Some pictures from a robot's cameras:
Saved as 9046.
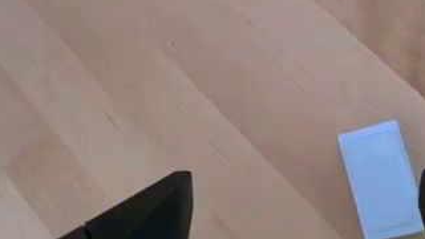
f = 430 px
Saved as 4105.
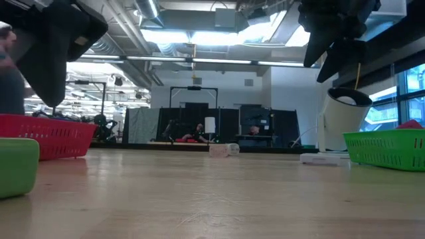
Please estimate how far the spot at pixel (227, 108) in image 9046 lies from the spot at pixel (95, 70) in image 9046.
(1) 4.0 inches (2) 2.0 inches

(1)

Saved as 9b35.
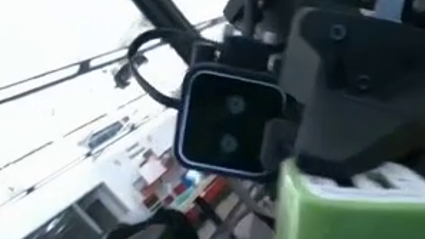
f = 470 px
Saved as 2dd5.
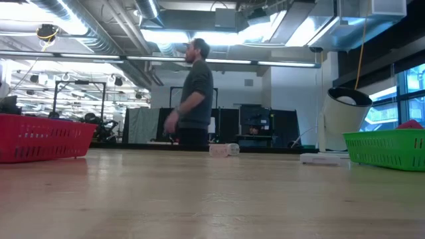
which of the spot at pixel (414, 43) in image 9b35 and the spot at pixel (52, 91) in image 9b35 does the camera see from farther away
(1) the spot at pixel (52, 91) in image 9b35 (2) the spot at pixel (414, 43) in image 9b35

(1)

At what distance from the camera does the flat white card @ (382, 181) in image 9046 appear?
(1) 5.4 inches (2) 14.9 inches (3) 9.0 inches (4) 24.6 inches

(3)

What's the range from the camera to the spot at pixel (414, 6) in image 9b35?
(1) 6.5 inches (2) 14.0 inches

(1)

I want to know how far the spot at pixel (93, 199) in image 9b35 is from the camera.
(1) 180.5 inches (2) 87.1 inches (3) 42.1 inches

(1)

